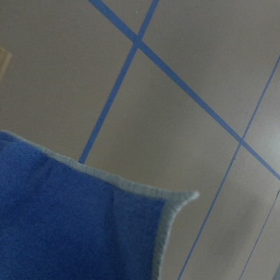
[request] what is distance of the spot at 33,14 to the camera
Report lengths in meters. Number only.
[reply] 0.305
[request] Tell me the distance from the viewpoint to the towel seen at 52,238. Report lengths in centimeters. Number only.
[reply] 19.0
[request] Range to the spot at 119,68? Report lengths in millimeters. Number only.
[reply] 402
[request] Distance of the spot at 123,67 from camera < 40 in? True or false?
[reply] True.
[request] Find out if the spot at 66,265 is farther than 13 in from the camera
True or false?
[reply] False.
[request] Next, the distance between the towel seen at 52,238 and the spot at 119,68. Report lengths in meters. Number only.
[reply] 0.255
